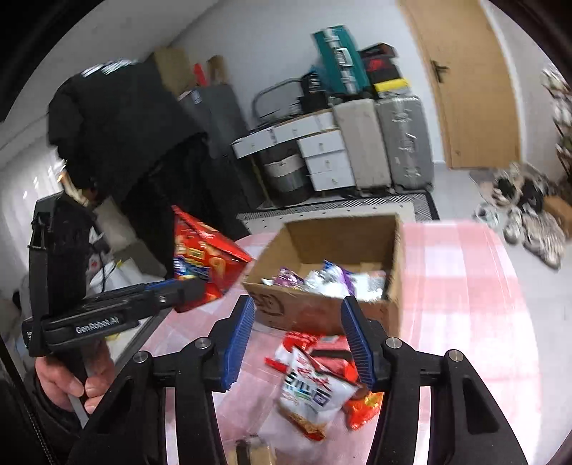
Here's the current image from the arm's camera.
Please identify which of point (346, 133) and point (203, 283) is nearest the camera. -> point (203, 283)
Point (375, 101) vs point (327, 426), which is nearer the lens? -> point (327, 426)
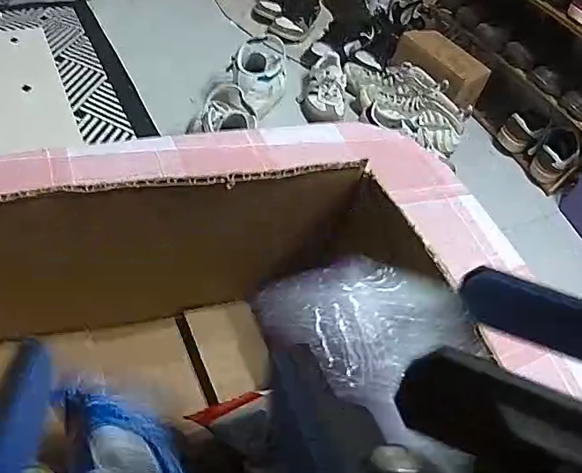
Please identify which of point (103, 169) and point (380, 64) is nearest the camera. -> point (103, 169)
Point (315, 397) vs point (208, 12), which is nearer the lens? -> point (315, 397)
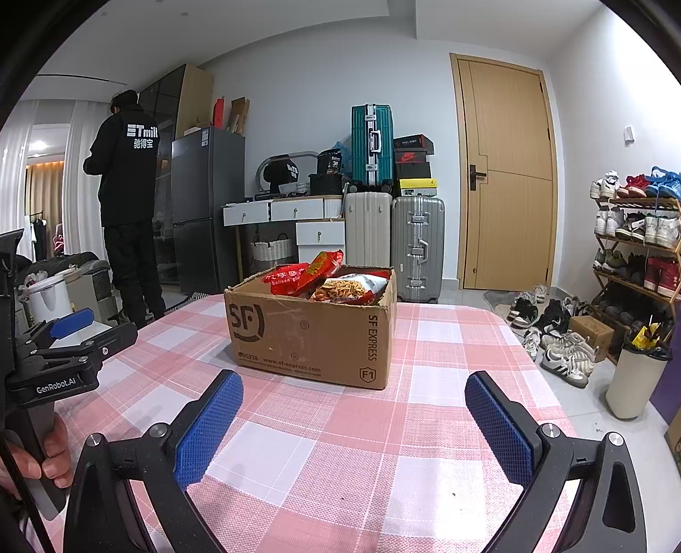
Please identify which of point (160, 190) and point (357, 153) is nearest the camera. -> point (357, 153)
Point (424, 264) vs point (328, 373), which is nearer the lens? -> point (328, 373)
